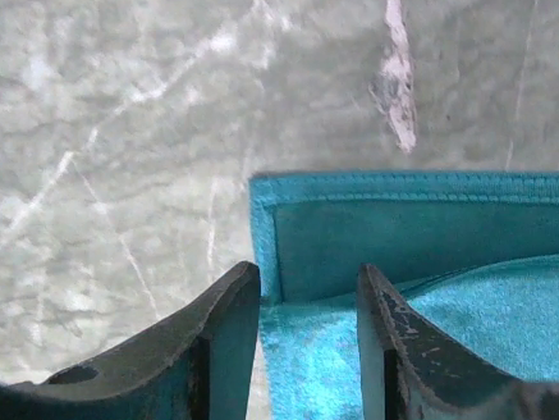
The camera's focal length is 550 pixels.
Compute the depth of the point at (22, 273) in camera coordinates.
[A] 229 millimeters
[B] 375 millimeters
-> [A]
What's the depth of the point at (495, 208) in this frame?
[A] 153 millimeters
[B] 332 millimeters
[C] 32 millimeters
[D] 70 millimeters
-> [A]
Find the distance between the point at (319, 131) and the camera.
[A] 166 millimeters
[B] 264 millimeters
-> [A]
